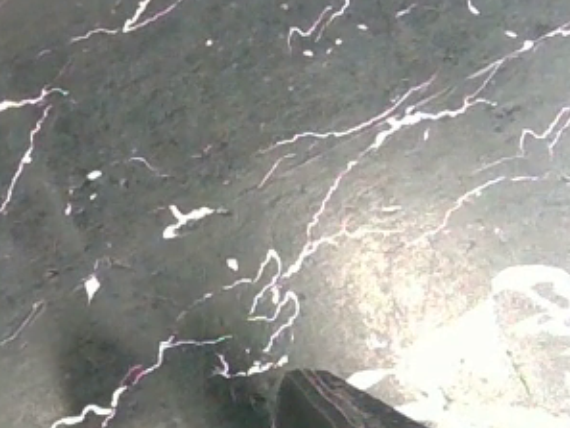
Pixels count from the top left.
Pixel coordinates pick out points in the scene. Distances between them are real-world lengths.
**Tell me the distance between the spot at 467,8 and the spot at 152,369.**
Around 0.137 m.

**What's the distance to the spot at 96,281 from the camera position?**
Around 0.247 m.

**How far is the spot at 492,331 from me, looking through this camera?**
Around 0.246 m.

